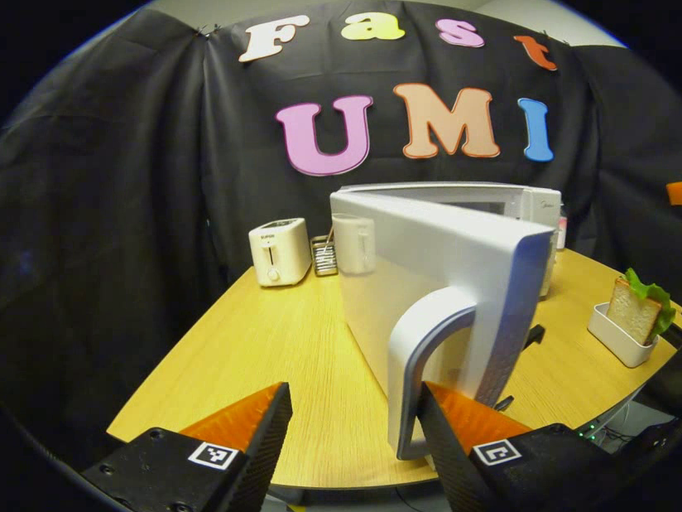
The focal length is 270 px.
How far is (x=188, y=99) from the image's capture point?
610 mm

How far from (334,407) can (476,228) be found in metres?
0.263

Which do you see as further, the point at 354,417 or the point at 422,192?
the point at 422,192

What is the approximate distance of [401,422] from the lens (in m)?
0.117

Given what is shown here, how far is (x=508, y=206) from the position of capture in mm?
376

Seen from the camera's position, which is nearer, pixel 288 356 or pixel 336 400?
pixel 336 400

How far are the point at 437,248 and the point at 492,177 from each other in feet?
2.588

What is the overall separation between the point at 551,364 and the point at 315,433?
0.318 metres

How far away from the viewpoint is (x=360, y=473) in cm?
15.8

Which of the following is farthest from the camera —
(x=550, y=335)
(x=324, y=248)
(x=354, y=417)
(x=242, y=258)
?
(x=242, y=258)

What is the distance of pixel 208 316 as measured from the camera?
0.500 m

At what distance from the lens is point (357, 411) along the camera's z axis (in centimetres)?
24.3

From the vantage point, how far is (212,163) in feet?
2.409

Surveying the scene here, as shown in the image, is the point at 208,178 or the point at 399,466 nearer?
the point at 399,466

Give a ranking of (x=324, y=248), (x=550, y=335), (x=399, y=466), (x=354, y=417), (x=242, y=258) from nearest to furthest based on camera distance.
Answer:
1. (x=399, y=466)
2. (x=354, y=417)
3. (x=550, y=335)
4. (x=324, y=248)
5. (x=242, y=258)

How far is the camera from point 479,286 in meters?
0.100

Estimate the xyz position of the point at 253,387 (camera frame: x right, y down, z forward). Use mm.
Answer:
(-116, 190, 290)

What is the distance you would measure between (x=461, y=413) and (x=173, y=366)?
41.8cm

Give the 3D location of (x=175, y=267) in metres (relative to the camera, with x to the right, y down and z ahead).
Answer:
(-0.453, 0.026, 0.626)

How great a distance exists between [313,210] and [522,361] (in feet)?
2.307

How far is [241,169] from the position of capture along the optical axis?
0.763m

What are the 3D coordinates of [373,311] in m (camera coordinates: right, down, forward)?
(0.032, 0.061, 0.252)

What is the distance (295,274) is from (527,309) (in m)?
0.568
